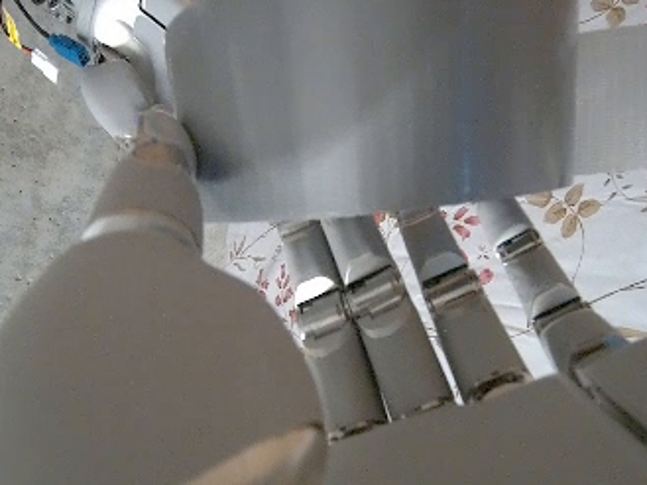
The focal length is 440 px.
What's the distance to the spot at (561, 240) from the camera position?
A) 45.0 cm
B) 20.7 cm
A
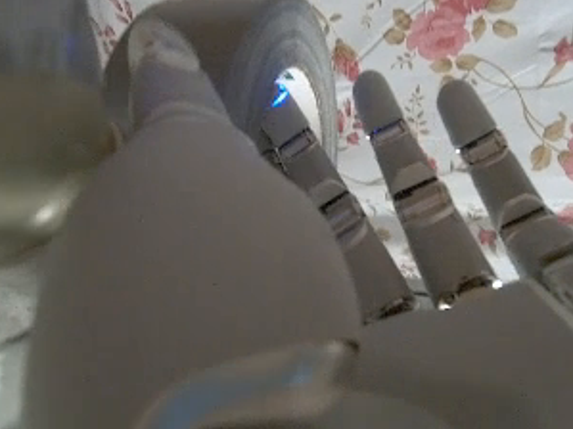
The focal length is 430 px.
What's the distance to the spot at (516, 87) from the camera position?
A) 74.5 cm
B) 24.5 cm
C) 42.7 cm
C
